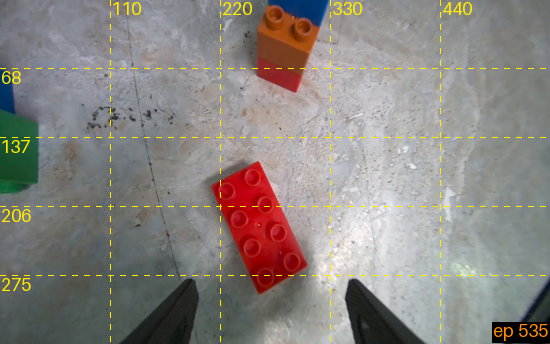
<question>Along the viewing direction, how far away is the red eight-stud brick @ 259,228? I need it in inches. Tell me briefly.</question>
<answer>Roughly 4.4 inches.</answer>
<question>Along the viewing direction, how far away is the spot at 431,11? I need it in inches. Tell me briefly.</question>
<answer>About 6.3 inches.</answer>
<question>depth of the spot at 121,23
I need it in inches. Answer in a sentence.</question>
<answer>It's 5.5 inches away.</answer>
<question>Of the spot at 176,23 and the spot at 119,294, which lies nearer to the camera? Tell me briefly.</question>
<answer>The spot at 119,294, by the look of it.</answer>
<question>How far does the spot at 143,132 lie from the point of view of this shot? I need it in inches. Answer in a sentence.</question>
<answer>I'd estimate 5.2 inches.</answer>
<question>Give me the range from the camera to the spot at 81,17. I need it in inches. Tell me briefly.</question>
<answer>Around 5.5 inches.</answer>
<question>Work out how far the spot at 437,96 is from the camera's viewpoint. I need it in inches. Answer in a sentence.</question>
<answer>It's roughly 5.9 inches from the lens.</answer>
